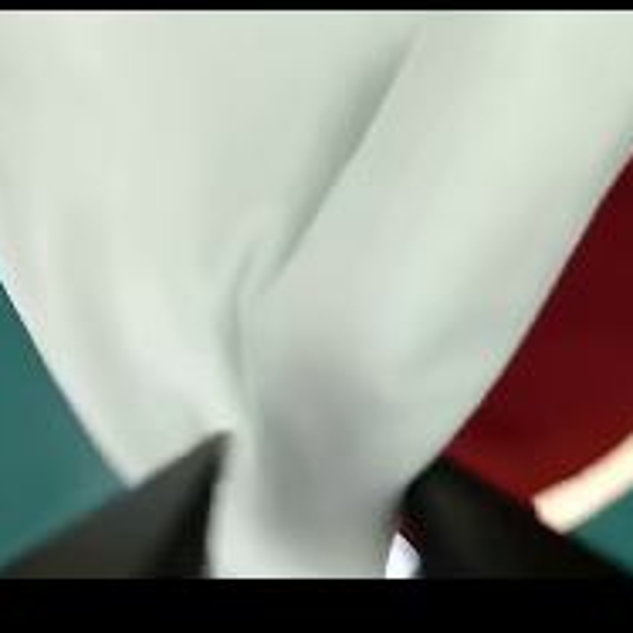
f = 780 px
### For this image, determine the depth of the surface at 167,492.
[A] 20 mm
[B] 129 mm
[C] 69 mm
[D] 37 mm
B

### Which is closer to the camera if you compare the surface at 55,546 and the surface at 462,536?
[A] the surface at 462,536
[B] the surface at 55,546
B

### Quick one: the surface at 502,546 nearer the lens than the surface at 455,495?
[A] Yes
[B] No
A

